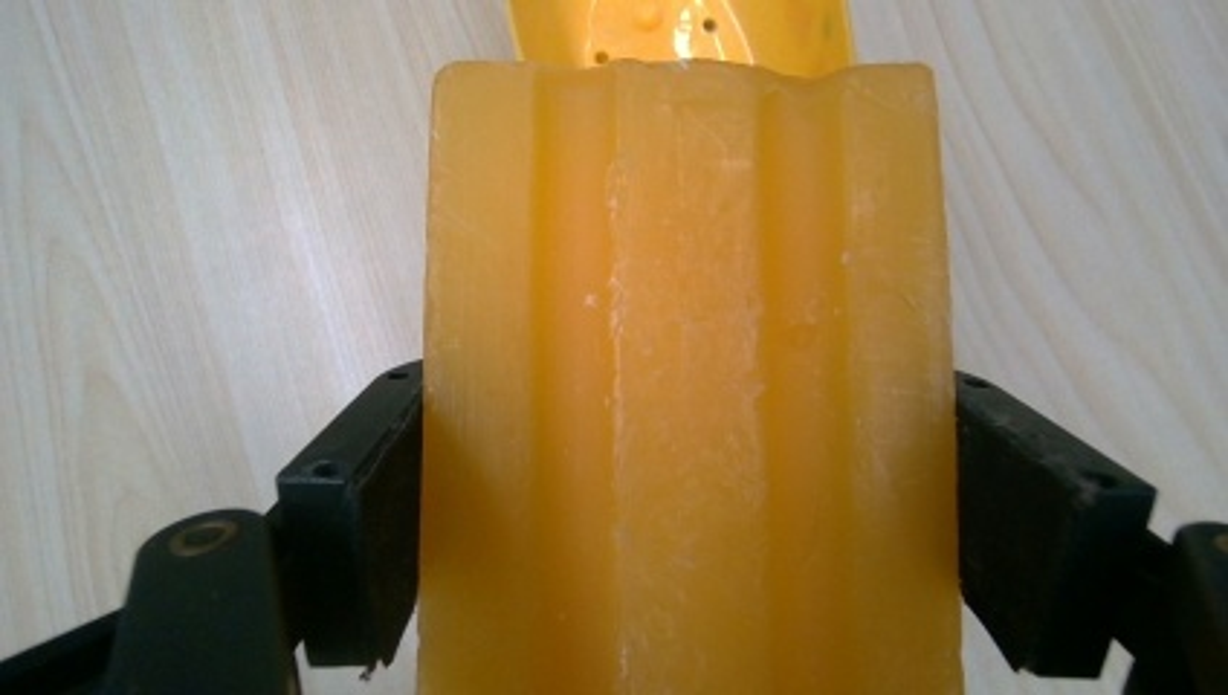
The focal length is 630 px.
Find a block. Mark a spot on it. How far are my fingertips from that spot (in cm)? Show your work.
Where the fingertips would meet: at (662, 395), depth ≈ 11.2 cm
Block: at (690, 377), depth ≈ 7.8 cm
Forward = object depth − fingertip depth = 7.8 − 11.2 = -3.4 cm
Right of the fingertips ≈ 0.1 cm
Down from the fingertips ≈ -0.5 cm
Distance = √(forward² + right² + down²) = √((-3.4)² + 0.1² + (-0.5)²) = 3.4 cm
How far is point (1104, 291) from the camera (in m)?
0.192
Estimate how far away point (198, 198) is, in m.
0.193
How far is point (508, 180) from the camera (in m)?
0.082
